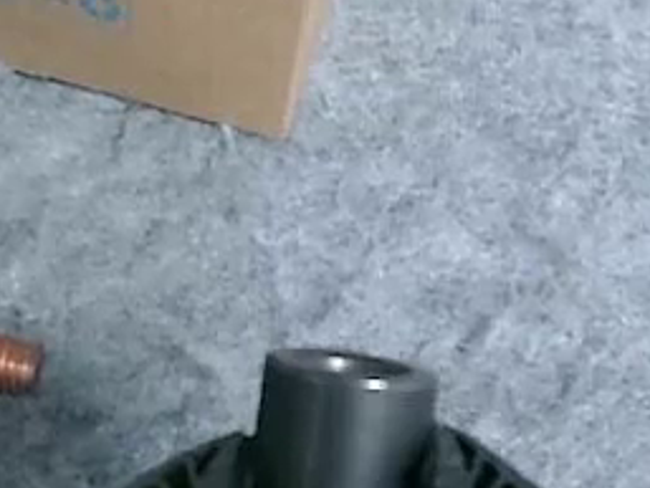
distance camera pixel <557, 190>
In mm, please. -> 238 millimeters
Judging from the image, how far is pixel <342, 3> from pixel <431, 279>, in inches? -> 3.0 inches
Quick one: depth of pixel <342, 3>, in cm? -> 26.1 centimeters
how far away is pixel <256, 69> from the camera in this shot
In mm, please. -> 220 millimeters
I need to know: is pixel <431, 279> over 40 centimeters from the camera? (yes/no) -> No
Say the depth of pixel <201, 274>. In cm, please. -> 21.4 centimeters
